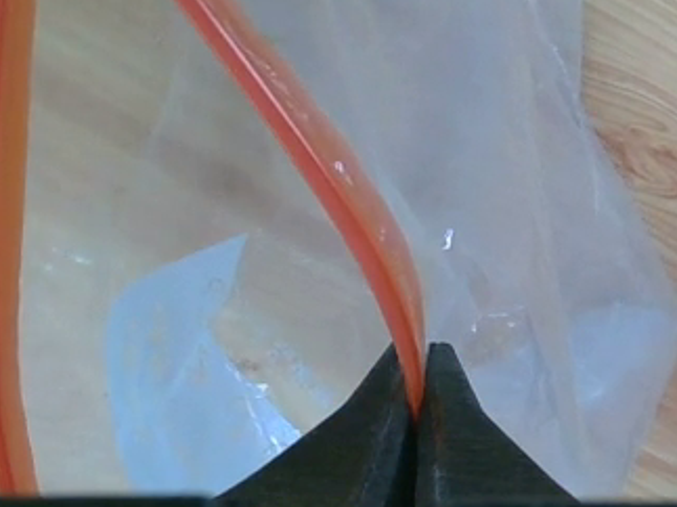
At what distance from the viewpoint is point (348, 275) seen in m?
0.342

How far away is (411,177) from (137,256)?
0.116 m

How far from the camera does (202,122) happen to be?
0.347 meters

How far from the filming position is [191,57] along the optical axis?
0.349 m

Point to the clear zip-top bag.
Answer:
[443, 76]

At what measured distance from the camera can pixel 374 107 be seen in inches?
13.59

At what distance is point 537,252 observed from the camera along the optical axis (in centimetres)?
34.1

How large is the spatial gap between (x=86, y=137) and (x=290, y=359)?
12.2 cm

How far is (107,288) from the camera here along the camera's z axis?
34.4 centimetres

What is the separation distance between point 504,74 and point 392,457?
0.280 m

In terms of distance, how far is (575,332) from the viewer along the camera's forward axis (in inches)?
13.46

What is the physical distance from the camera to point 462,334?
0.339 m

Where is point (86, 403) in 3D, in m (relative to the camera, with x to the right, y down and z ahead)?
(-0.099, 0.060, 0.342)

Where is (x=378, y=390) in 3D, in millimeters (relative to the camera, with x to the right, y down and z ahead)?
(6, 20, 116)

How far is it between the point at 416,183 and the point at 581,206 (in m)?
0.073
